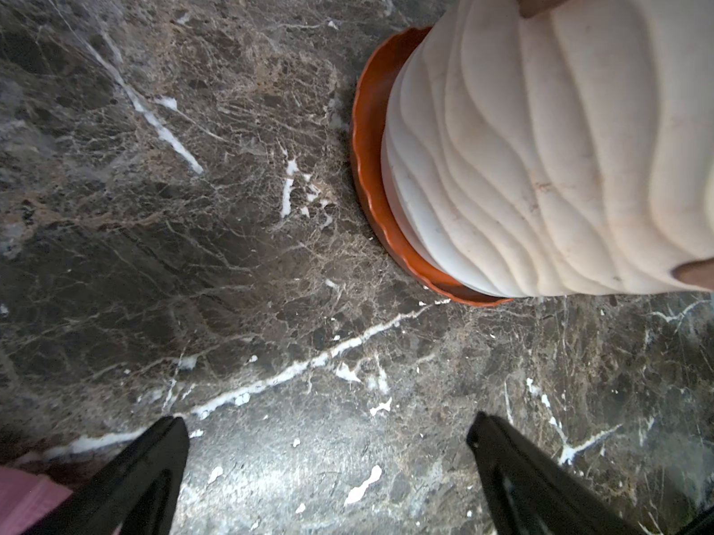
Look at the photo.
### Tell me how far into the scene the marble tabletop at pixel <279, 471> sits, measured from the camera.
17.2 centimeters.

### Tell me how far into the scene the point at <430, 328> sits, measured from the camera.
24.0 centimeters.

### Tell me how far into the scene the point at <258, 280> sits, measured from the camera.
17.8 centimeters.

### Tell me how far into the scene the point at <155, 339> sits, measured from the camera.
14.8 centimeters.

### Tell me how far into the scene the point at <520, 294> sits, measured from the camera.
18.3 centimeters.

### Tell me how far into the scene the point at <531, 131> sits, measured from the camera.
11.9 centimeters.

### Is it the point at <5, 98> or the point at <424, 376> that's farther from the camera?
The point at <424, 376>.

### So how far is the marble tabletop at pixel <279, 471> from the point at <155, 339>?
9.9 centimeters.

